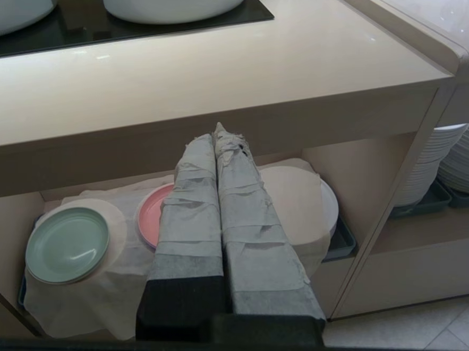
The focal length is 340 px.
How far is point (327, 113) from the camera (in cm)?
46.7
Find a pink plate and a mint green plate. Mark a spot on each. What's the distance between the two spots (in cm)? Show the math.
Pink plate: pixel (150, 205), depth ≈ 84.0 cm
Mint green plate: pixel (68, 244), depth ≈ 78.5 cm
Difference across the image ≈ 20.2 cm
Depth difference = 84.0 - 78.5 = 5.5 cm
Straight-line distance = sqrt(difference across the image^2 + depth difference^2) = sqrt(20.2^2 + 5.5^2) = 20.9 cm
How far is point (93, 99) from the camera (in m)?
0.483
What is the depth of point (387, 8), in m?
0.567
